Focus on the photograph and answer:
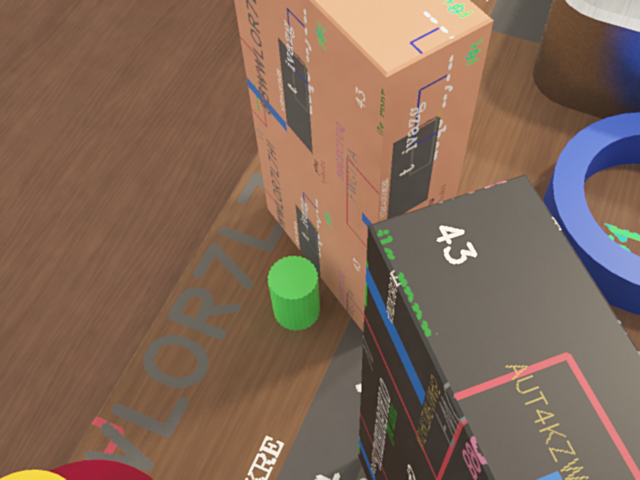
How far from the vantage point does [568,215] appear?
1.137 feet

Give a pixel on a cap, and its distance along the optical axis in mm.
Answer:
(294, 292), 322 mm

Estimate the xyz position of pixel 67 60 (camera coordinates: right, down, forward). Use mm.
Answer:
(-490, -349, 1451)

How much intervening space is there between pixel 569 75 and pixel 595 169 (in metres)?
0.053

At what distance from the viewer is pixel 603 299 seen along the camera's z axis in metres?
0.150

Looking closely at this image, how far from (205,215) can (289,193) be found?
3.061ft

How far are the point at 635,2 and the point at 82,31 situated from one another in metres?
1.266

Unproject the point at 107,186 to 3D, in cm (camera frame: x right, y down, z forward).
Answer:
(-36.6, -9.2, 128.7)

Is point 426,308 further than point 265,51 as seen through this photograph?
No

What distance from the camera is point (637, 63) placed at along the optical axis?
369mm

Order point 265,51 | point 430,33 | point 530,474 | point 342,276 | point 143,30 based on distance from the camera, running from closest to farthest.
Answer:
point 530,474 < point 430,33 < point 265,51 < point 342,276 < point 143,30

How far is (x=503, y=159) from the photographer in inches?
15.55

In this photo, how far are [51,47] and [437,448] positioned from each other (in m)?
1.482

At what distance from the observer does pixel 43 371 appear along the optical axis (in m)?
1.110

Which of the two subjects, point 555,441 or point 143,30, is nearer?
point 555,441

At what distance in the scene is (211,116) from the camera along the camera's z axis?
1.364 m

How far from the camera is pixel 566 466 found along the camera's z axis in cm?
13.3

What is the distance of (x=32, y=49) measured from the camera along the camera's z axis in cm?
147.1
